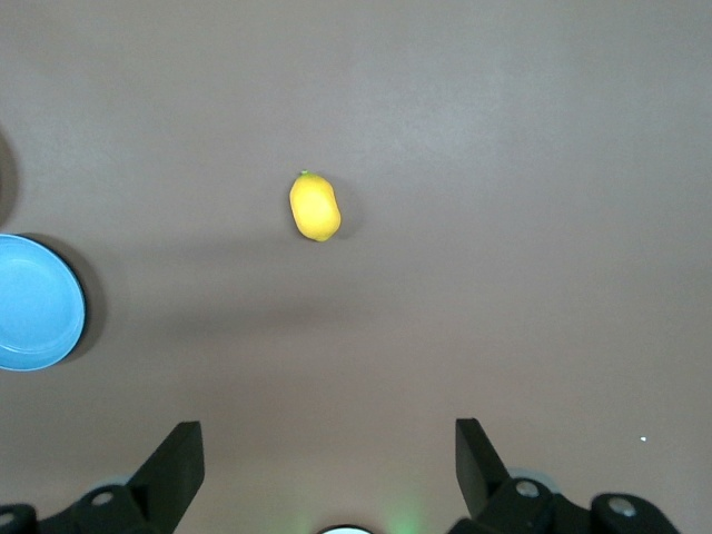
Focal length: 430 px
Q: Quick one: gripper-relative move to the lemon, all three components (centimetres)? Leave out the unit. Positive means right and up and forward.
A: -3.9, +9.0, +37.6
